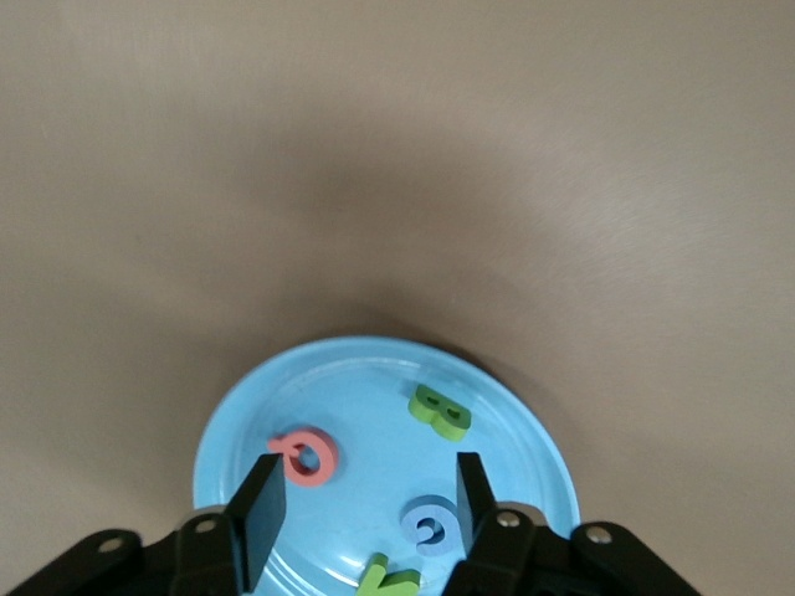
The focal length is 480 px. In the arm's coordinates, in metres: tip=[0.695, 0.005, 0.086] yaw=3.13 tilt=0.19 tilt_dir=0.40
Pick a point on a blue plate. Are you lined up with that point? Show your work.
Blue plate: pixel (349, 388)
Going straight down, the gripper lands at: (404, 389)
Error right in the image ≈ -0.028 m
Error up in the image ≈ -0.001 m
Image right, in the arm's axes = (cos(yaw), sin(yaw)) = (cos(3.13), sin(3.13)) = (-1.000, 0.012)
Image up, in the arm's axes = (-sin(yaw), cos(yaw)) = (-0.012, -1.000)
Move = error right × image right + error up × image up = -0.028 × (-1.000, 0.012) + (-0.001) × (-0.012, -1.000) = (0.028, 0.001) m
Target = tip + move = (0.695, 0.005) + (0.028, 0.001) = (0.723, 0.006) m
Length of the move = √(0.028² + 0.001²) = 0.028 m
Lined up (within 0.02 m)? 0.028 ≥ 0.02, so no
